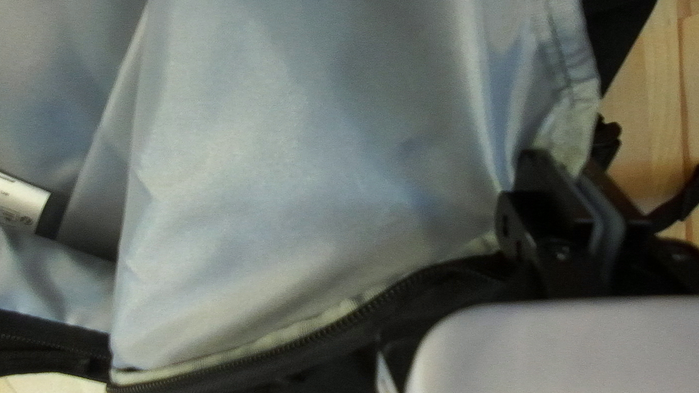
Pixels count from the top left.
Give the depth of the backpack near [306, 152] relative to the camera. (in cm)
14.3 cm

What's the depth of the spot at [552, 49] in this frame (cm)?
13.8 cm

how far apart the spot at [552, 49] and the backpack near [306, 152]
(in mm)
70 mm

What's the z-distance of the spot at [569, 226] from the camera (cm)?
12.9 cm

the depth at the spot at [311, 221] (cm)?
14.5 cm

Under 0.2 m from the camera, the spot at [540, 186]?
yes

